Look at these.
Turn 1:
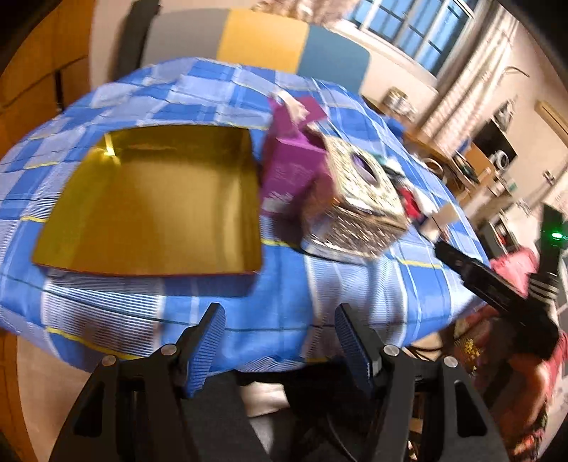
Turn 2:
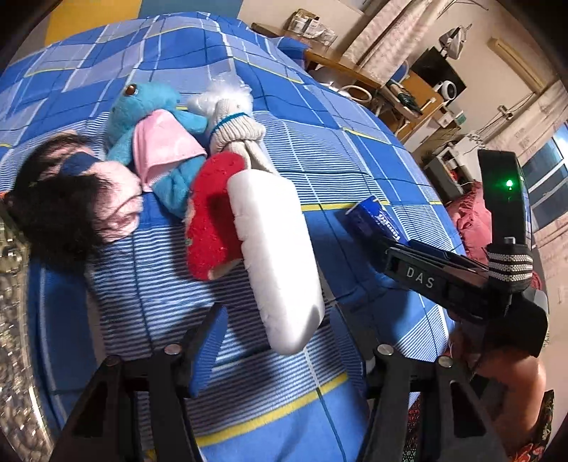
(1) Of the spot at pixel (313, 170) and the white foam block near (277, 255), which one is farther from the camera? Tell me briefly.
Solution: My answer is the spot at pixel (313, 170).
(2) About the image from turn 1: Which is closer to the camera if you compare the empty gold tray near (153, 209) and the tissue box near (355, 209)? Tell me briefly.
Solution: The tissue box, by the look of it.
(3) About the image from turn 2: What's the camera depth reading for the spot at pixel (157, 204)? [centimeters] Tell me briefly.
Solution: Close to 15.0 centimeters.
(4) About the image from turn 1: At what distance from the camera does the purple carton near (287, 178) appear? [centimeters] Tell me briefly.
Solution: 24.3 centimeters or so.
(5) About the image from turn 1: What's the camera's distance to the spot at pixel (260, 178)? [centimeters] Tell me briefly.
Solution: 26.0 centimeters, roughly.
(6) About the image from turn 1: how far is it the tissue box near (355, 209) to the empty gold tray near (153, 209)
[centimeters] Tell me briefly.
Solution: Straight line: 25.3 centimeters.
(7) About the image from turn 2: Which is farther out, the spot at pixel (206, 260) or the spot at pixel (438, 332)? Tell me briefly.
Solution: I think the spot at pixel (438, 332).
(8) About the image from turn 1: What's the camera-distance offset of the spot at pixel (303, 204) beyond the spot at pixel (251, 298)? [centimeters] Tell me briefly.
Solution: The gap is 4.3 centimeters.
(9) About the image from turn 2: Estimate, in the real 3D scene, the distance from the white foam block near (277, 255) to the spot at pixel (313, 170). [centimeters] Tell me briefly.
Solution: approx 17.3 centimeters
